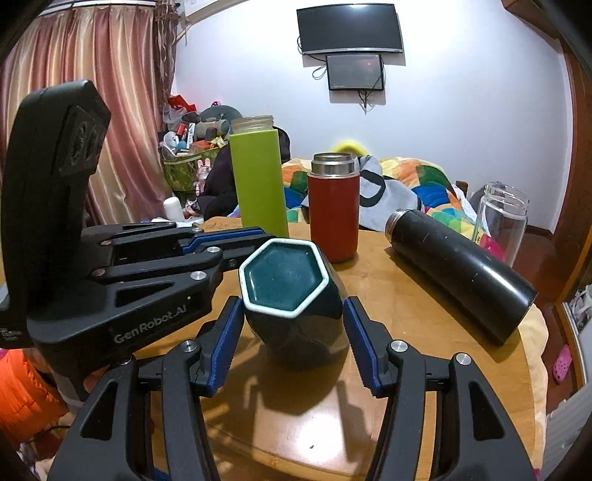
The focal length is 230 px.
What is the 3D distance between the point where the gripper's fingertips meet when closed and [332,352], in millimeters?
46

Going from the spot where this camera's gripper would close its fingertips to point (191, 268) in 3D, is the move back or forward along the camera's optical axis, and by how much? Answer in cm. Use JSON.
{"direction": "back", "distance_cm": 3.0}

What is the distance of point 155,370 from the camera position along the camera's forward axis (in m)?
0.063

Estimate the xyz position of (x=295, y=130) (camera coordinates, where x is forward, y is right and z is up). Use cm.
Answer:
(168.6, 3.7, 93.8)

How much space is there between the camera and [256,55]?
138.6cm

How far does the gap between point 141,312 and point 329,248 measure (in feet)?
0.752

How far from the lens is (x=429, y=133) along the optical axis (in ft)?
4.306

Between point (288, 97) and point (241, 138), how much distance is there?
167.3 centimetres

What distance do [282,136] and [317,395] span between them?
112.2cm

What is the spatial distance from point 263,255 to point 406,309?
0.160 meters

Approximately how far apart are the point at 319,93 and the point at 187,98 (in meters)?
1.338

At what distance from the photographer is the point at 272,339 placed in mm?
110

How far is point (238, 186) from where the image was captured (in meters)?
0.281

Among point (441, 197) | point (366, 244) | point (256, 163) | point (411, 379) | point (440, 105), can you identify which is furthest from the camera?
point (440, 105)

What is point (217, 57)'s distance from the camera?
4.807 feet

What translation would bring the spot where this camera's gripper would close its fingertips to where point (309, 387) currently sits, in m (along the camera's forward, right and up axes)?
(0.014, 0.012, -0.067)

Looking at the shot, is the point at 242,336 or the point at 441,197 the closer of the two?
the point at 242,336

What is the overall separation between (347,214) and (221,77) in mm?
2102

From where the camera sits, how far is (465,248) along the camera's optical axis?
0.176 m

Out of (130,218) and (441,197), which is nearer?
(441,197)

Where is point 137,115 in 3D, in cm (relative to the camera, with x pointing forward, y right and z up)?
(134.9, -127.8, 108.8)

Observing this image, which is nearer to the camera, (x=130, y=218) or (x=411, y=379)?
(x=411, y=379)

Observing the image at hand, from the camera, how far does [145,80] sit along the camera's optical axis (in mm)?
1331

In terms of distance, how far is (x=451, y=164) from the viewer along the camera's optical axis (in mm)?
1361

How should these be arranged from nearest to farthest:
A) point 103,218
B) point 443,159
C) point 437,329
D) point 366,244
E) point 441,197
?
point 437,329
point 366,244
point 441,197
point 103,218
point 443,159

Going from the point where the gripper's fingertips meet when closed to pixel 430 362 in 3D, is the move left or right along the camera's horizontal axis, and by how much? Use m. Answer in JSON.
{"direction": "right", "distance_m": 0.051}

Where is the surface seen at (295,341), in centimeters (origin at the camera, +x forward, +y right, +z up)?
(10.9, 0.3, -4.9)
